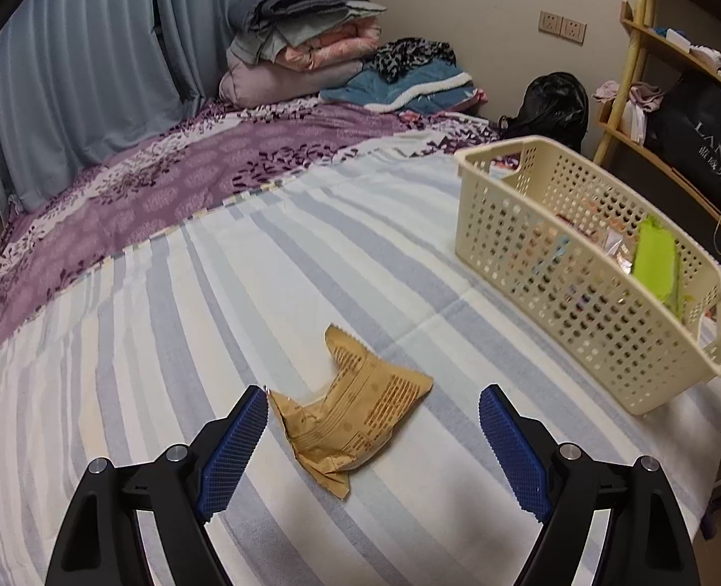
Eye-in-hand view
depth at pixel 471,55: 907 mm
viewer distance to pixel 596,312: 180 mm
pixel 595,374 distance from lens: 198 mm
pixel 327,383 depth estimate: 215 mm
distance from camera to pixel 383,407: 178 mm
